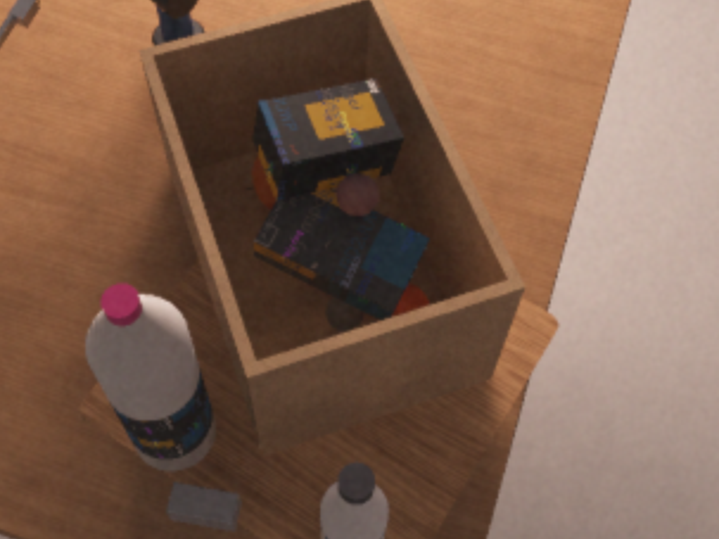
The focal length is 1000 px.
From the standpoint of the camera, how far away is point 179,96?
3.554ft

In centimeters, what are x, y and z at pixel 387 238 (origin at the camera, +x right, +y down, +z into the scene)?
(2.9, -3.1, 101.5)

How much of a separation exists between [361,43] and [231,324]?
1.321 feet

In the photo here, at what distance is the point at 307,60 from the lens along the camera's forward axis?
3.638 ft

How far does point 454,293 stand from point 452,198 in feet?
0.451

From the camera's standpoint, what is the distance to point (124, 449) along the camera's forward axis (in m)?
1.048

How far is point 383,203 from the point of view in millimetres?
1193

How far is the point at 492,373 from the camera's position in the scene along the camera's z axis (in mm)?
1080

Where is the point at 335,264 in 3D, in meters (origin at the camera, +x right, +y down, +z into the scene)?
(-0.024, -0.005, 1.003)

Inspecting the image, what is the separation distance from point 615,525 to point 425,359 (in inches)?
45.26

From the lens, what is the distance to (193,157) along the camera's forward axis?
46.81 inches

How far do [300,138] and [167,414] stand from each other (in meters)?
0.287

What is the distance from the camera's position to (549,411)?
6.759 feet

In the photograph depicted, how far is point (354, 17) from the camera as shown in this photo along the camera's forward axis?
3.529 feet
